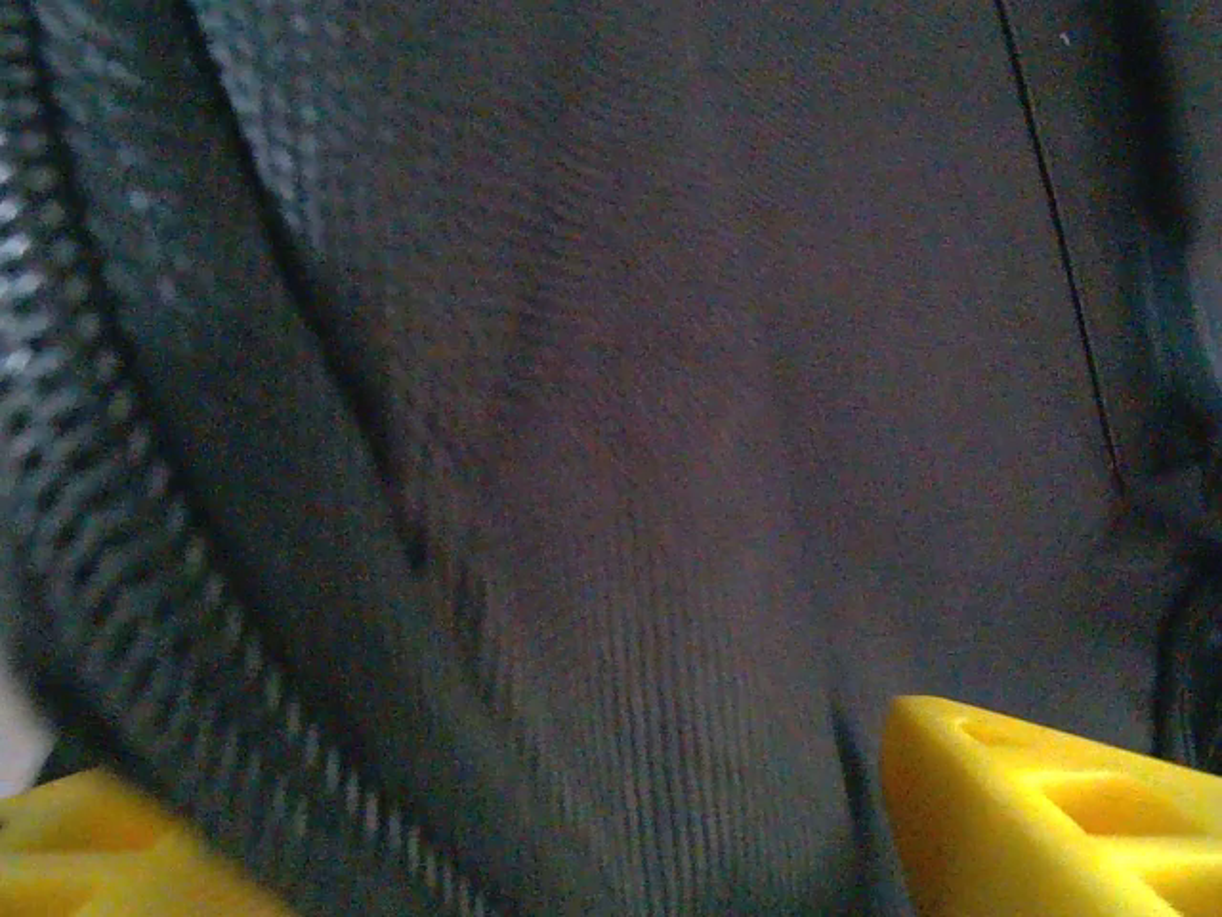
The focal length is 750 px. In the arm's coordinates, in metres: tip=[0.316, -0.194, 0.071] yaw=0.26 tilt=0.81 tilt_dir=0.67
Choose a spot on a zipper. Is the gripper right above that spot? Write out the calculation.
Zipper: at (226, 755)
Going straight down, the gripper lands at: (624, 736)
Gap right in the picture ≈ -0.045 m
Gap up in the picture ≈ 0.017 m (as if seen from straight overhead; perspective puts the point's pixel below the landing spot)
Picture right, in the arm's axes = (cos(yaw), sin(yaw)) = (cos(0.26), sin(0.26)) = (0.966, 0.257)
Picture up, in the arm's axes = (-sin(yaw), cos(yaw)) = (-0.257, 0.966)
Move = gap right × picture right + gap up × picture up = -0.045 × (0.966, 0.257) + 0.017 × (-0.257, 0.966) = (-0.048, 0.005) m
Goal = tip + move = (0.316, -0.194) + (-0.048, 0.005) = (0.268, -0.189) m
Distance to move = √((-0.048)² + 0.005²) = 0.048 m
Lined up (within 0.02 m)? 0.048 ≥ 0.02, so no
